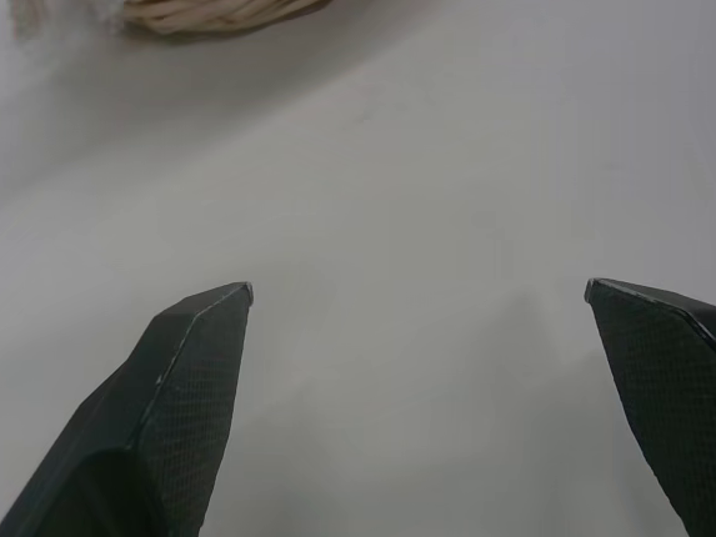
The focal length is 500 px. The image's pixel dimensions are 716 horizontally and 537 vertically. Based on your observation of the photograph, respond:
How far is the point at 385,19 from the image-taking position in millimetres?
201

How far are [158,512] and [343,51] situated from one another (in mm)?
181

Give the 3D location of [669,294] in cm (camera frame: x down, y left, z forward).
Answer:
(0.4, -5.2, 8.2)

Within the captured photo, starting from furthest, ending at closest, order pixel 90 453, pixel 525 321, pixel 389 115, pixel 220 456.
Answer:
pixel 389 115 → pixel 525 321 → pixel 220 456 → pixel 90 453

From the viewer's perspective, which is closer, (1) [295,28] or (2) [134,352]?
(2) [134,352]

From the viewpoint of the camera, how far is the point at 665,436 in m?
0.074

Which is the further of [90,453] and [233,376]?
[233,376]

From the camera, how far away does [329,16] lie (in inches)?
8.18

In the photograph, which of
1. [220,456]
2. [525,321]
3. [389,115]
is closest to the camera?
[220,456]

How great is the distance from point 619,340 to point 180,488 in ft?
0.250

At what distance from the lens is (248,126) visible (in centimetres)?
18.7

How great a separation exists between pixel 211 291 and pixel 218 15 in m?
0.144

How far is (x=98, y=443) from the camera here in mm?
56

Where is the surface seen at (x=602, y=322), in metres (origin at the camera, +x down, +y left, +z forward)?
(0.011, -0.048, 0.096)

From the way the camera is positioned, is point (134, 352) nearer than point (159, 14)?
Yes

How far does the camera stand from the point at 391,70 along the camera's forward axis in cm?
18.7

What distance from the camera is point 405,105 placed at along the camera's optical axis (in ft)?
0.583

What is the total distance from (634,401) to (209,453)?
0.228 ft

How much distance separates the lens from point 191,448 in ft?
0.225

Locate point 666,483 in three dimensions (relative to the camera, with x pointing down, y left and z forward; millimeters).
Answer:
(32, -46, 73)

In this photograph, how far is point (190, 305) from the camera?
81mm

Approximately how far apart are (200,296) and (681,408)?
0.078 meters
